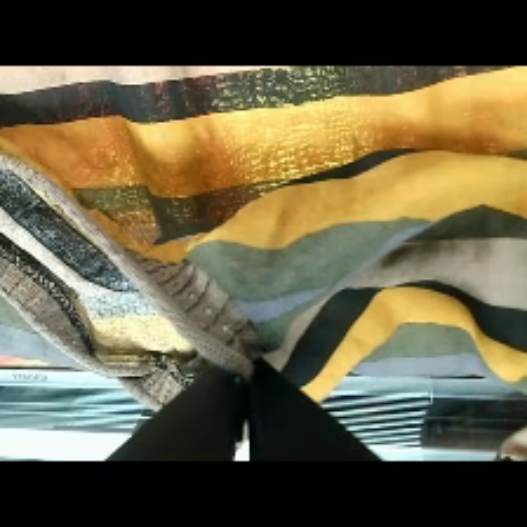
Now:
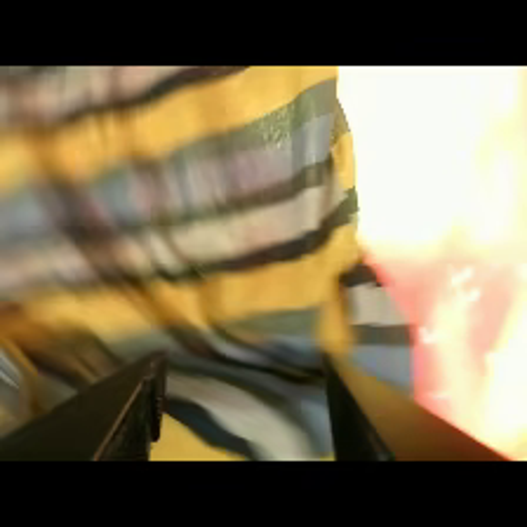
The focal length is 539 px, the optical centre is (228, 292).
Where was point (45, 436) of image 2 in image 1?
on the gripper
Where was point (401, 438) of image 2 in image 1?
on the gripper
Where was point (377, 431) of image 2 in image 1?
on the gripper
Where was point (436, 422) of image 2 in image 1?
on the gripper
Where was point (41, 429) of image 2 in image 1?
on the gripper
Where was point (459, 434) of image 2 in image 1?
on the gripper
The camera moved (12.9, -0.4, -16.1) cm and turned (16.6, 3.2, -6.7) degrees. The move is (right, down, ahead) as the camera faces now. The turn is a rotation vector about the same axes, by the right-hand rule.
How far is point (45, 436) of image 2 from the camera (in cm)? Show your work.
In image 1: it moves with the camera, so can't triangulate
Depth by eye ≈ 12.8 cm
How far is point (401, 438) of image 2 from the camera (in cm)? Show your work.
In image 1: it moves with the camera, so can't triangulate
Depth by eye ≈ 15.2 cm
